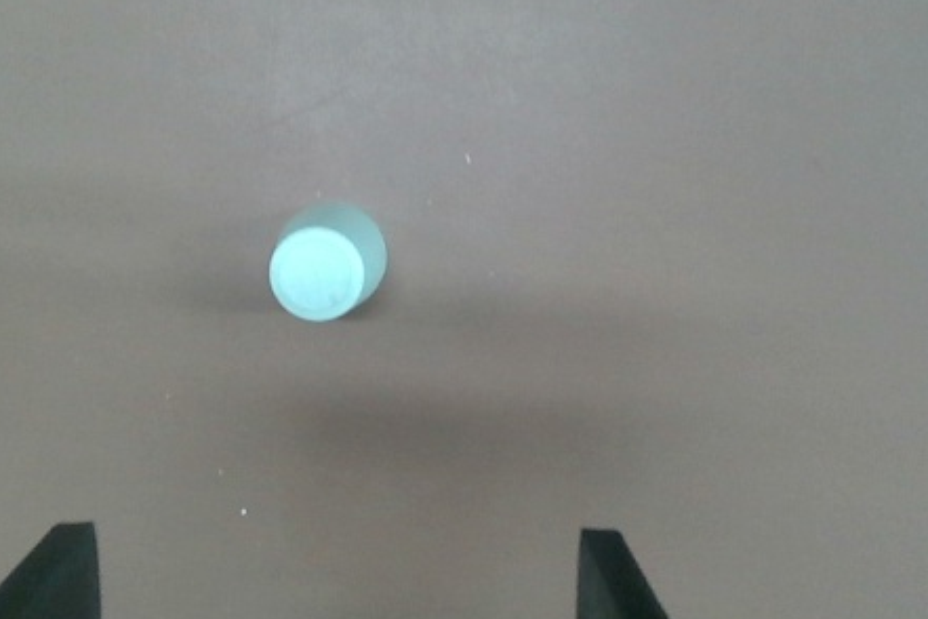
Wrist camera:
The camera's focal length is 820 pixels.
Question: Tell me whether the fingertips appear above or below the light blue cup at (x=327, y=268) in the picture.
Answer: The fingertips appear below the light blue cup at (x=327, y=268) in the picture.

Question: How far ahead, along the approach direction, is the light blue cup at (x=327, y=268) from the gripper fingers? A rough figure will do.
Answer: 32cm along the approach axis.

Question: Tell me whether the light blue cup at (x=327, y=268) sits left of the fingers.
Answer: yes

